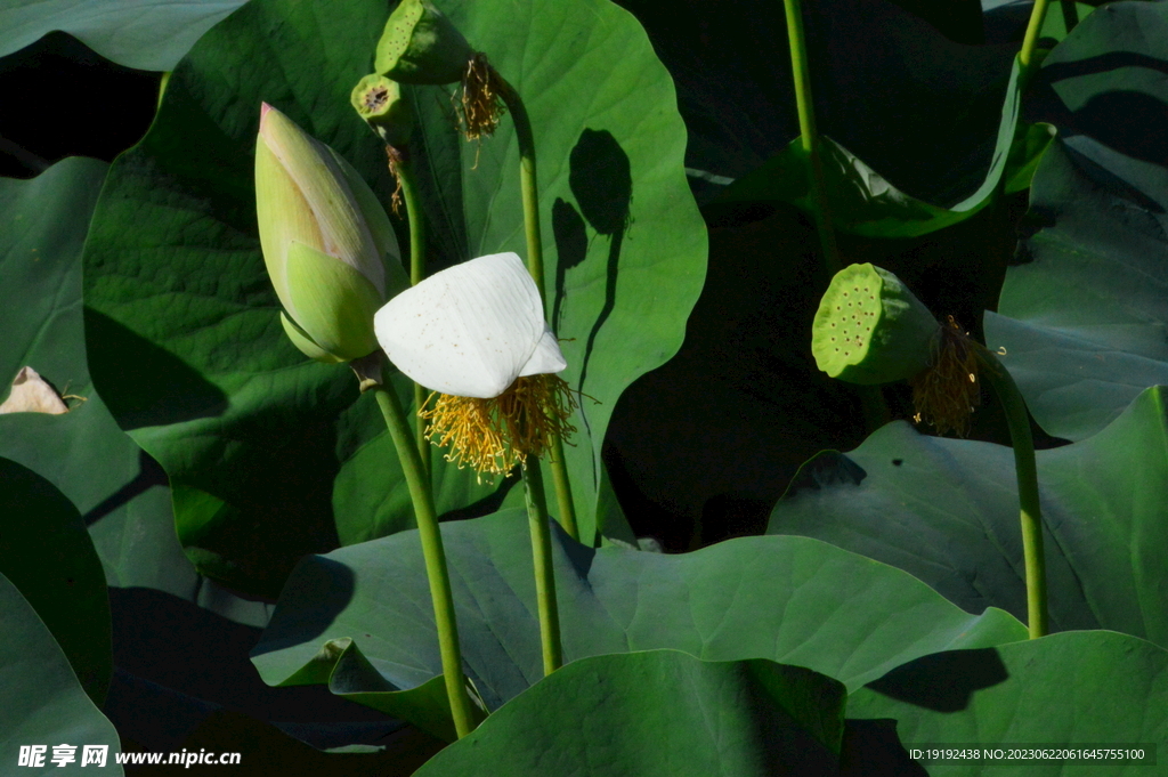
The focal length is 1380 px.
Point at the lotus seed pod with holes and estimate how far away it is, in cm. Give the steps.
Location: (872, 329)
Endpoints: (822, 299), (927, 361)
Size in the image = √((927 − 822)² + (361 − 299)²) = 122 px
True size ≈ 4.6 cm
Distance = focal length × true size / size in the image = 1380 × 4.6 / 122 = 52.0 cm
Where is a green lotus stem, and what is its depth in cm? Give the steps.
Location: (538, 283)
Endpoints: (500, 77), (574, 539)
Size in the image = √((574 − 500)² + (539 − 77)²) = 468 px
True size ≈ 22.4 cm
Distance = focal length × true size / size in the image = 1380 × 22.4 / 468 = 66.1 cm
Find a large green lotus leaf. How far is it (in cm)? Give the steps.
Location: (602, 609)
Endpoints: (276, 615), (1006, 615)
Size in the image = 1006 − 276 = 730 px
True size ≈ 34.5 cm
Distance = focal length × true size / size in the image = 1380 × 34.5 / 730 = 65.2 cm
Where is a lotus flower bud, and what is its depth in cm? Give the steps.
Location: (322, 241)
Endpoints: (265, 103), (356, 357)
Size in the image = √((356 − 265)² + (357 − 103)²) = 270 px
True size ≈ 10.3 cm
Distance = focal length × true size / size in the image = 1380 × 10.3 / 270 = 52.6 cm
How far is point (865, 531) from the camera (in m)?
0.696
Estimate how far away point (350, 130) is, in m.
0.789
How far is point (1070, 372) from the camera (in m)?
0.744
